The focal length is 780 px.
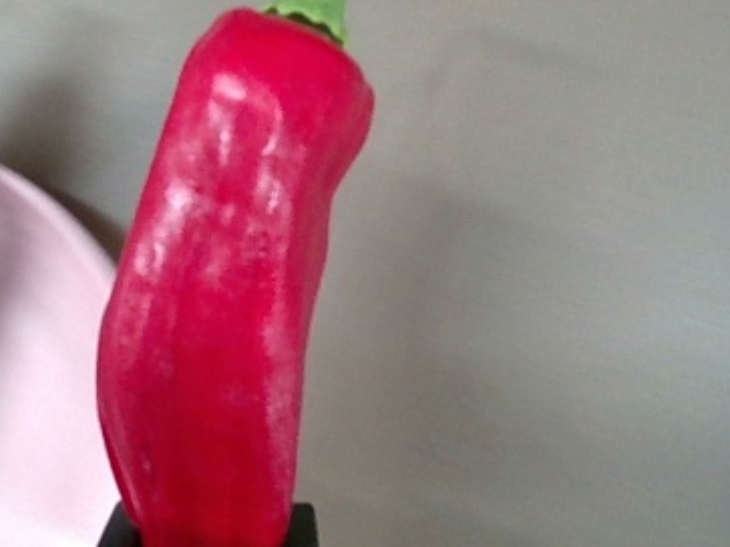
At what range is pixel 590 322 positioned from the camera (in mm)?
226

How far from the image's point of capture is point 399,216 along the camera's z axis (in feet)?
0.748

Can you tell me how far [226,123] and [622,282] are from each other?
6.10 inches

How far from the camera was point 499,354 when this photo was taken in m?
0.227

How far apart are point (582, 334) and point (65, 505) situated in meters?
0.155

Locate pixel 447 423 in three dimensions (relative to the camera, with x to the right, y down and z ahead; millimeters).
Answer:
(23, 43, 227)

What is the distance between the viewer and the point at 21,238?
0.704 feet

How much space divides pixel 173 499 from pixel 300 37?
0.232 ft

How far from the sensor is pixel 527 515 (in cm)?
22.6

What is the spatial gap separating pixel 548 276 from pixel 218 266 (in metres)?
0.141

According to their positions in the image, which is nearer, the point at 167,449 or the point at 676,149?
the point at 167,449

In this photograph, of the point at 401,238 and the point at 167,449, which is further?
the point at 401,238

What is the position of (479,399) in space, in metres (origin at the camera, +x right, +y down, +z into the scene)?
(0.032, 0.036, 0.227)

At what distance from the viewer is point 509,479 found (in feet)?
0.743

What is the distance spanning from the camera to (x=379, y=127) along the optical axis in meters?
0.228

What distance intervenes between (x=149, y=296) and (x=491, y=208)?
0.459 feet

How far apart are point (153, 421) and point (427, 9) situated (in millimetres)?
160

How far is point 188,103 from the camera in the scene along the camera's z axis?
4.01 inches

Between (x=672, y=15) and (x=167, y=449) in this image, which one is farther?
(x=672, y=15)

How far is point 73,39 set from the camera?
0.758ft

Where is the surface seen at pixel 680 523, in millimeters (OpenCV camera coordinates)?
(86, 69, 225)
